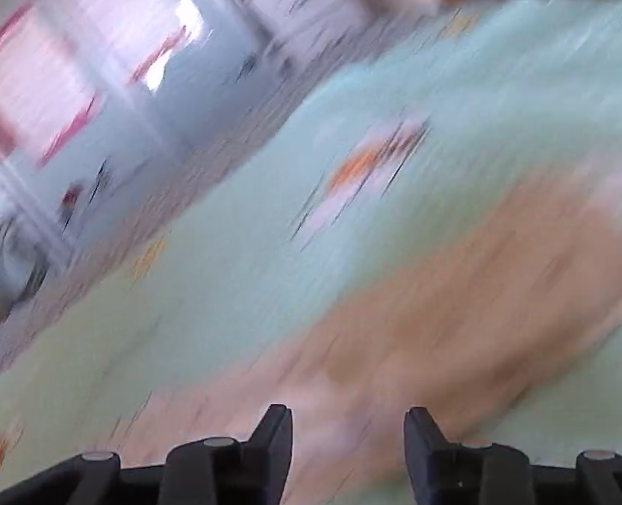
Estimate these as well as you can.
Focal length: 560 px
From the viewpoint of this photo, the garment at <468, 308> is 20cm away.
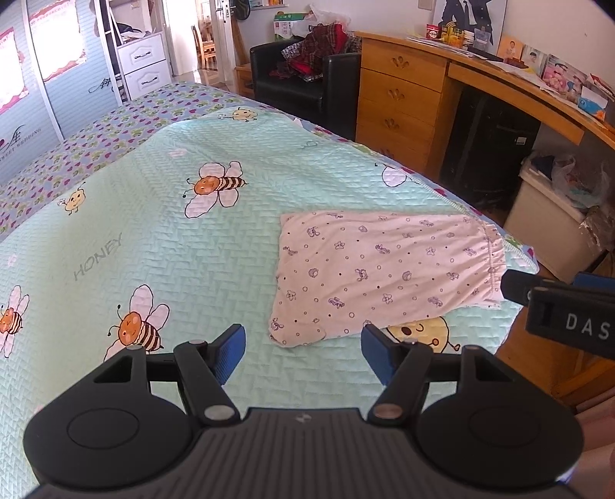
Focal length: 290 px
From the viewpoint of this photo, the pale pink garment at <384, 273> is 37cm away.
